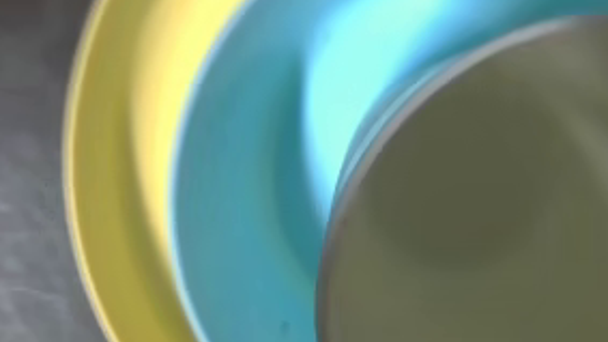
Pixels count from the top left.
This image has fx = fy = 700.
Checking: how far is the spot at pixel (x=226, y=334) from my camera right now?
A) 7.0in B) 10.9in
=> A
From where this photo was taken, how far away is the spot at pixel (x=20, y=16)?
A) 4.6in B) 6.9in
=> B
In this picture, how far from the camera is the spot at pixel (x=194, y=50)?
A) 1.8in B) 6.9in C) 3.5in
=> B
